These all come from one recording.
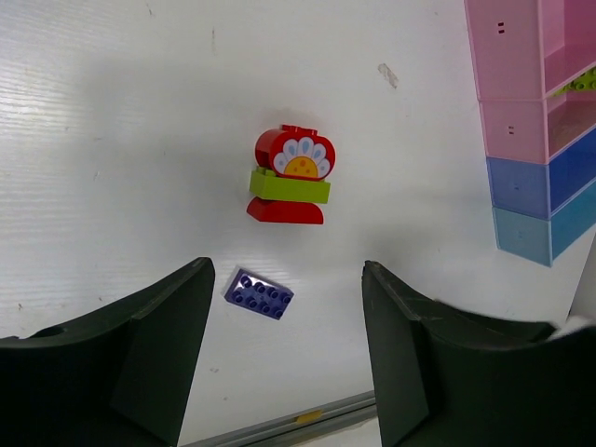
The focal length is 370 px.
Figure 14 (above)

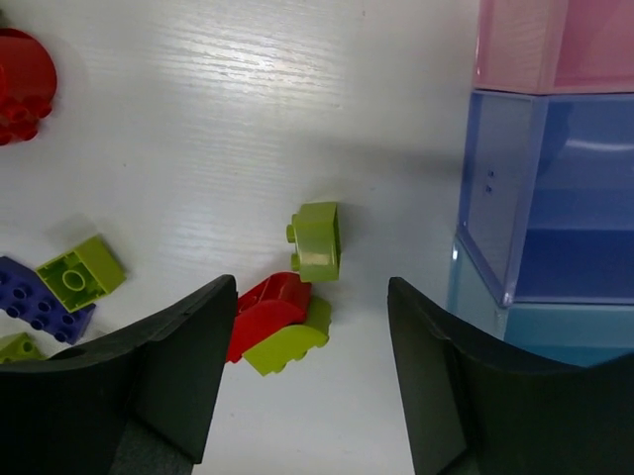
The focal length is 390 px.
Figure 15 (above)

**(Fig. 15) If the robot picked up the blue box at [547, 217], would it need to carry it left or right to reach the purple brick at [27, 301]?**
left

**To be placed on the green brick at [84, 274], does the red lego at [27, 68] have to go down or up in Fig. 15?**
down

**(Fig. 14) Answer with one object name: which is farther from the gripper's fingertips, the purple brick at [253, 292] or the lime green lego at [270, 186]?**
purple brick

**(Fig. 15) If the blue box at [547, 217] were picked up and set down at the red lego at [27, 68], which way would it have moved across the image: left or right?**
left

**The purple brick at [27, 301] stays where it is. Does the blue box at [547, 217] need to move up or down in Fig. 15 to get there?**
down

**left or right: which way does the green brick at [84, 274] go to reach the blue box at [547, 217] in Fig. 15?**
right

